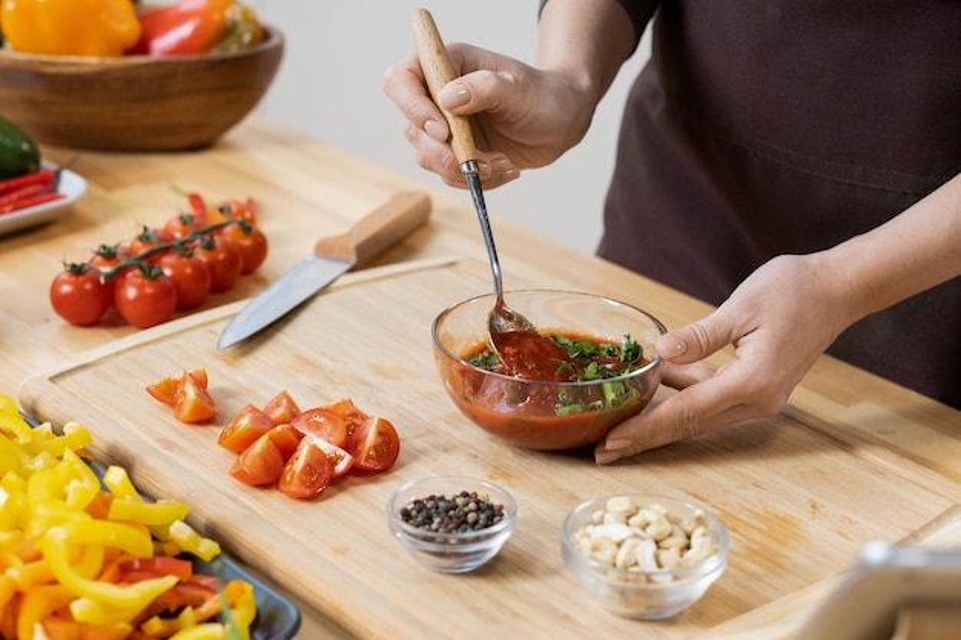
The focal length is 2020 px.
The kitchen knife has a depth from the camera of 51.8 in.
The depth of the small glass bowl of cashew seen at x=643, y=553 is 37.0 in.
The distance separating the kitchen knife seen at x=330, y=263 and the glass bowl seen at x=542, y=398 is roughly 11.9 in.
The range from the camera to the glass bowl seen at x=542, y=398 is 41.5 in.
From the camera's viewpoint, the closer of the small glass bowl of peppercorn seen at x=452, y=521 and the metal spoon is the small glass bowl of peppercorn.
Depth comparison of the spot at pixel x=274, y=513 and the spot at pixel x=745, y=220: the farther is the spot at pixel x=745, y=220.
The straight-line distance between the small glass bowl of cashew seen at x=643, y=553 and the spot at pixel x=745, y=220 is 18.7 in.
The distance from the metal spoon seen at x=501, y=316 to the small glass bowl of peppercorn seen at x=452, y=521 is 7.7 in.
